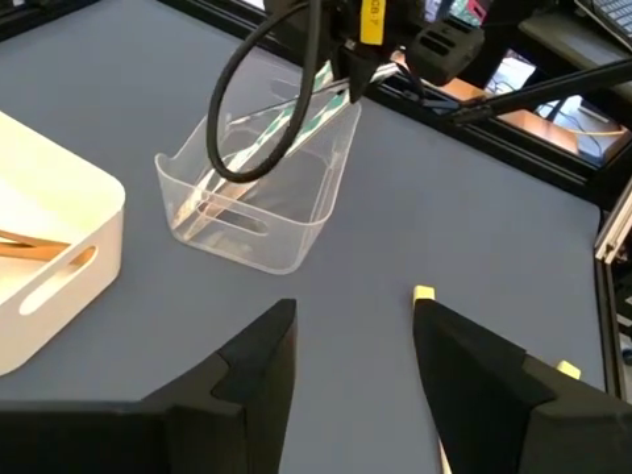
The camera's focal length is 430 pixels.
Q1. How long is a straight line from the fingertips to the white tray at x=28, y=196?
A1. 0.344 m

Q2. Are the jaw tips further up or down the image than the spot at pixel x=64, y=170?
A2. down

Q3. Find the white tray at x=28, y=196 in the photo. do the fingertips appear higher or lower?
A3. lower

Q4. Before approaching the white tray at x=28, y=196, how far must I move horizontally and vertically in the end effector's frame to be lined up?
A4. left by 0.245 m, down by 0.028 m

